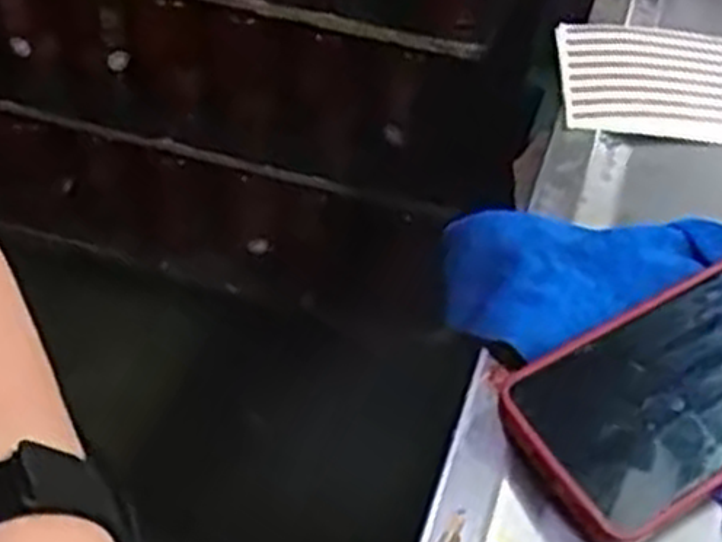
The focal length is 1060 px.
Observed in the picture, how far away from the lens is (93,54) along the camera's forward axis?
1211 millimetres

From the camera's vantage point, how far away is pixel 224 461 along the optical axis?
4.186ft

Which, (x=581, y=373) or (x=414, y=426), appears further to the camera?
(x=414, y=426)

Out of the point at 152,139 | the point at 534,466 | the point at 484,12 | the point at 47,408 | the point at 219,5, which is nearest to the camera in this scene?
the point at 47,408

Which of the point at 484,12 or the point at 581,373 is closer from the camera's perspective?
the point at 581,373

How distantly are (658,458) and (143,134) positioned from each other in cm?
91.2

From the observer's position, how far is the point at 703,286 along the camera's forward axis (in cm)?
47.4

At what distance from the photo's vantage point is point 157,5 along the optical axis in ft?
3.75

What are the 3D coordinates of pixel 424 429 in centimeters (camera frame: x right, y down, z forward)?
(7.5, 18.7, 126.1)

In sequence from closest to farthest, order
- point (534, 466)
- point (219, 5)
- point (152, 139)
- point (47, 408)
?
point (47, 408)
point (534, 466)
point (219, 5)
point (152, 139)

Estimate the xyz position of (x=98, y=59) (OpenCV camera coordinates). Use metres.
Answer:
(-0.301, -0.243, 1.213)

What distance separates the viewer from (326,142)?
115.6cm

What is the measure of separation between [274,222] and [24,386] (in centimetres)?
94.8

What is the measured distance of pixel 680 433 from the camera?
42.8 centimetres

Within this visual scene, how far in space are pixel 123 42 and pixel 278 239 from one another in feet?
0.98

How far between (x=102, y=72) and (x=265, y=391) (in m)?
0.42

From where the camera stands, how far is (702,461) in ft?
1.38

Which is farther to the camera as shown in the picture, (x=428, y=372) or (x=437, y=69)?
(x=428, y=372)

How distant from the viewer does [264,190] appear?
1.29 meters

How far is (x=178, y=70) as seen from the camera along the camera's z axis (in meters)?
1.18

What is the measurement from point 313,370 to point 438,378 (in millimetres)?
158

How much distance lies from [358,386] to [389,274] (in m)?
0.14

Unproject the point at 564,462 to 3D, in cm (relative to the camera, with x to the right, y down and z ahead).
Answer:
(7.9, 7.4, 41.0)
